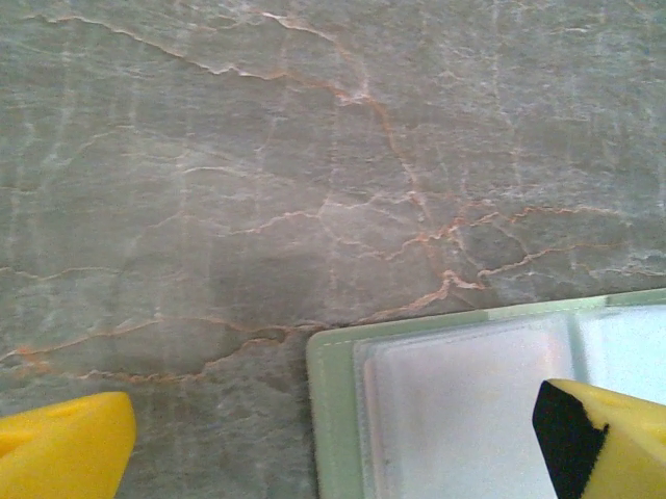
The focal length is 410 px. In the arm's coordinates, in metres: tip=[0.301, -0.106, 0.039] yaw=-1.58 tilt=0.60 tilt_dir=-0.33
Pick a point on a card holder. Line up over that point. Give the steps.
Card holder: at (468, 405)
Going straight down, the gripper lands at: (314, 377)
Gap right in the image ≈ 0.048 m
Gap up in the image ≈ -0.012 m
Image right, in the arm's axes = (cos(yaw), sin(yaw)) = (cos(-1.58), sin(-1.58)) = (-0.009, -1.000)
Image up, in the arm's axes = (-sin(yaw), cos(yaw)) = (1.000, -0.009)
Move = gap right × image right + gap up × image up = 0.048 × (-0.009, -1.000) + (-0.012) × (1.000, -0.009) = (-0.012, -0.048) m
Target = tip + move = (0.301, -0.106) + (-0.012, -0.048) = (0.289, -0.154) m
Distance to move = √((-0.012)² + (-0.048)²) = 0.049 m
Lined up before the move (within 0.02 m)? 0.049 ≥ 0.02, so no
